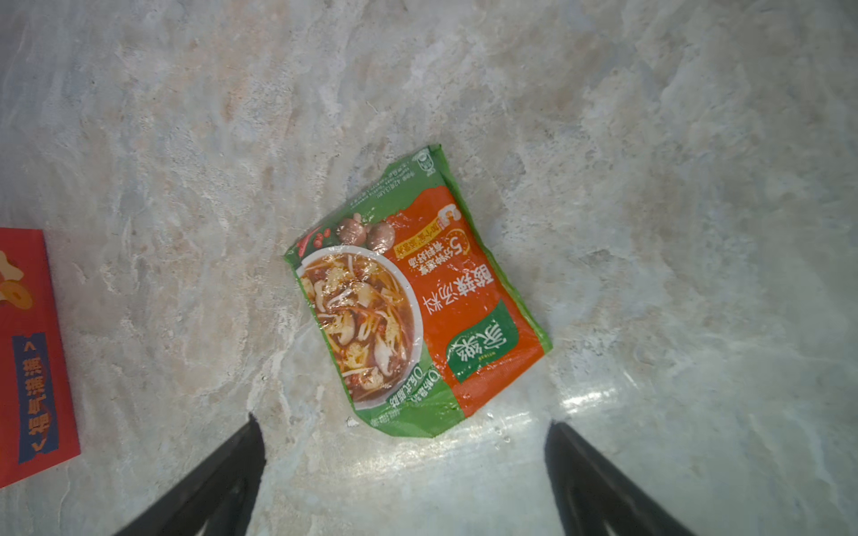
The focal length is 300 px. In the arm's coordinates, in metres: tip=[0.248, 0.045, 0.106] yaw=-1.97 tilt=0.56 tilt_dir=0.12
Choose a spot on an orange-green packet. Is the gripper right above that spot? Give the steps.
Orange-green packet: at (433, 333)
Where the gripper would land: (446, 362)
Gap right in the picture ≈ -0.008 m
Gap up in the picture ≈ 0.016 m
Picture right, in the arm's axes = (cos(yaw), sin(yaw)) = (cos(-1.97), sin(-1.97)) = (-0.389, -0.921)
Picture up, in the arm's axes = (-sin(yaw), cos(yaw)) = (0.921, -0.389)
Move = gap right × picture right + gap up × picture up = -0.008 × (-0.389, -0.921) + 0.016 × (0.921, -0.389) = (0.018, 0.001) m
Goal = tip + move = (0.248, 0.045) + (0.018, 0.001) = (0.266, 0.046) m
Length of the move = √(0.018² + 0.001²) = 0.018 m
Lined up (within 0.02 m)? 0.018 < 0.02, so yes
